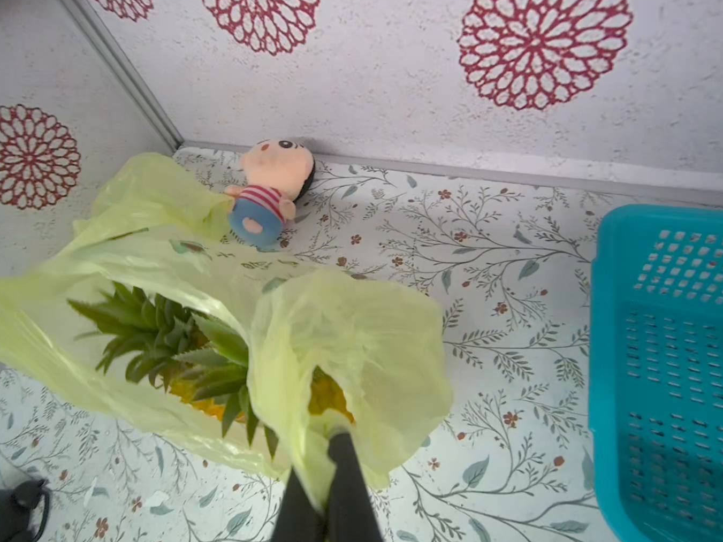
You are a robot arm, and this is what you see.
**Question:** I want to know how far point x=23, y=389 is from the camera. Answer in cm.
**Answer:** 53.2 cm

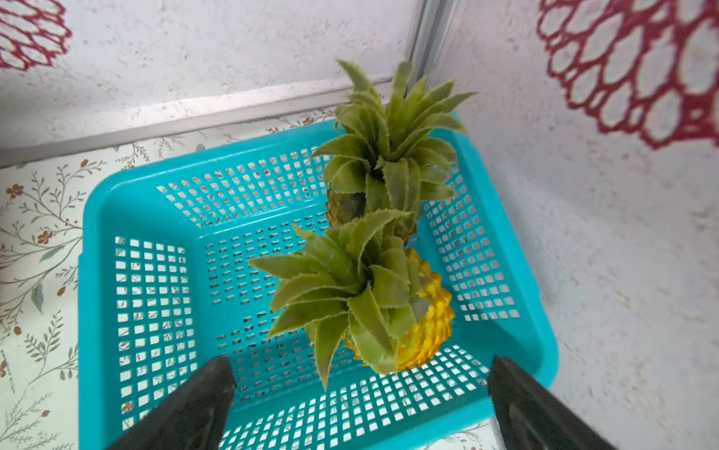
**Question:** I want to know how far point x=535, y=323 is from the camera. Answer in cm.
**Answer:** 22.7 cm

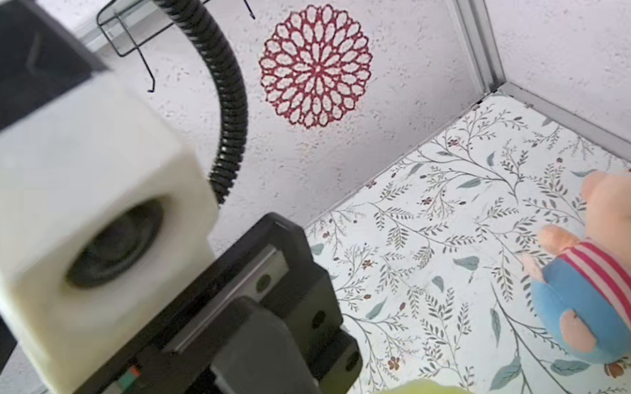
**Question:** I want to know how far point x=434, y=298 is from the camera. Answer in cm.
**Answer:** 53.6 cm

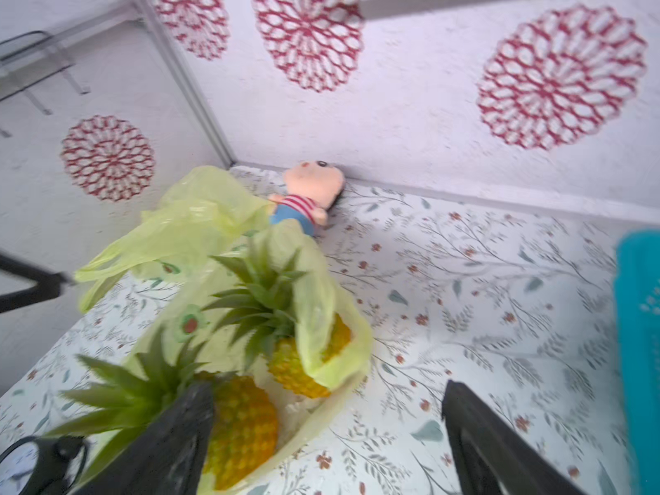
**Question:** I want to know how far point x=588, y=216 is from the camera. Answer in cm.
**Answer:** 42.3 cm

